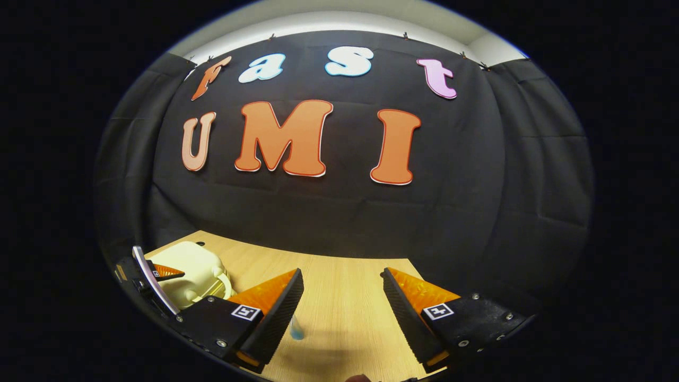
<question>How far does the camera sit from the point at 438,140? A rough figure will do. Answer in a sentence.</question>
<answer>The point at 438,140 has a depth from the camera of 497 millimeters.</answer>
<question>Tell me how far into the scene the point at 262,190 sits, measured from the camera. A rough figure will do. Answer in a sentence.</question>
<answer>In camera coordinates, the point at 262,190 has a depth of 583 millimeters.</answer>
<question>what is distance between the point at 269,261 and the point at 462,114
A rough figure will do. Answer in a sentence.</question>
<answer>Measured in 3D, the distance from the point at 269,261 to the point at 462,114 is 991 millimeters.</answer>
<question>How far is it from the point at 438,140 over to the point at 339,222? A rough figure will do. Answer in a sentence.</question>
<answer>The real-world distance between the point at 438,140 and the point at 339,222 is approximately 490 millimeters.</answer>
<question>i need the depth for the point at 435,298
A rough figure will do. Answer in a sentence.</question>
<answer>From the lens, the point at 435,298 is about 84 millimeters away.</answer>
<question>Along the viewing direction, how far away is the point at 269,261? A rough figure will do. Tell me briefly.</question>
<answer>The camera depth at the point at 269,261 is 608 millimeters.</answer>
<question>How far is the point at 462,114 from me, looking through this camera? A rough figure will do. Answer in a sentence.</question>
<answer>The photo places the point at 462,114 at a depth of 446 millimeters.</answer>
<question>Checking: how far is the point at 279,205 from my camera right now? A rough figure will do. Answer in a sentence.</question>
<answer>The camera's distance to the point at 279,205 comes out to 602 millimeters.</answer>
